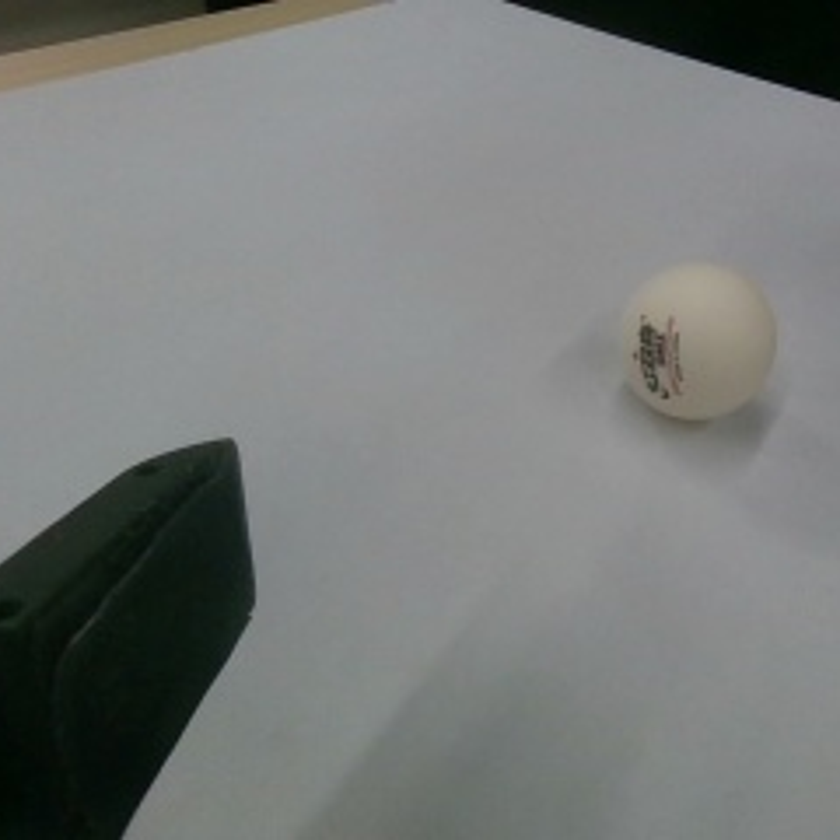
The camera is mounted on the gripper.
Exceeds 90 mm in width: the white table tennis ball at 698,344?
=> no
